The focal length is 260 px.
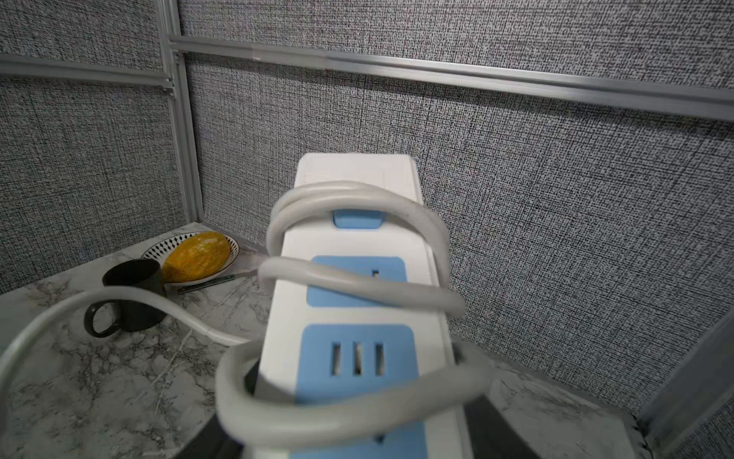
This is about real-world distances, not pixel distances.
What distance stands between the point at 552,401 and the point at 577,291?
0.21 m

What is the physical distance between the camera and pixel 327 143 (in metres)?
0.58

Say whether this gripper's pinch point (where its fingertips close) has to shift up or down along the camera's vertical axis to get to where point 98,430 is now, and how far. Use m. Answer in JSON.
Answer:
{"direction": "down", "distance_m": 0.215}

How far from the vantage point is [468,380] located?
6.4 centimetres

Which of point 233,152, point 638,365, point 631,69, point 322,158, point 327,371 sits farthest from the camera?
point 233,152

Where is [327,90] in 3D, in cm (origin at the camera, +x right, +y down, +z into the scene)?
(-6.6, -26.6, 55.0)

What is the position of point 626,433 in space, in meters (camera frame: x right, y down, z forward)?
(0.441, 0.322, 0.420)

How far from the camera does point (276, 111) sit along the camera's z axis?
625mm

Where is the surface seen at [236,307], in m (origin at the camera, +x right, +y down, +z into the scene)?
(-0.270, 0.175, 0.570)

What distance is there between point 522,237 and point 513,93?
21.7 cm

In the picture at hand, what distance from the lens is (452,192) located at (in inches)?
18.60

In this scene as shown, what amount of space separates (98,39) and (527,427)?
1.13 m

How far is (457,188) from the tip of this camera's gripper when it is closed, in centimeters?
42.8

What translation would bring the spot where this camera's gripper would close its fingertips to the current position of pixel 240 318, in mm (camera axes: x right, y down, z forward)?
(-252, 139, 451)

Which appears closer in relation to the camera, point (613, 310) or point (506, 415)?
point (613, 310)

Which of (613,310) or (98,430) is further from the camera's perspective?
(613,310)

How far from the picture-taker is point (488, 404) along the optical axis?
7.3cm

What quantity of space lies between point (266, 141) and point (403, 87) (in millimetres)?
374

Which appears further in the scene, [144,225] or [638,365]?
[144,225]

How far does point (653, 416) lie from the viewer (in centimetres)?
40.0

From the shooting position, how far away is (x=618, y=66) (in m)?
0.35

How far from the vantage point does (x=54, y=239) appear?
60.0cm

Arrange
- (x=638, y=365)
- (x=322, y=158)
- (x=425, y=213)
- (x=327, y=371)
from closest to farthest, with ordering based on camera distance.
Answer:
(x=327, y=371) → (x=425, y=213) → (x=322, y=158) → (x=638, y=365)

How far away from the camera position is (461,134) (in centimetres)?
44.6

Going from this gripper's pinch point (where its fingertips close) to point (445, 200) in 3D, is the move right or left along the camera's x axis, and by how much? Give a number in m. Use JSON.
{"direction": "right", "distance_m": 0.164}

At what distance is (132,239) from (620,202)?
1.10 metres

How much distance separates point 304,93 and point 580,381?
74.3 cm
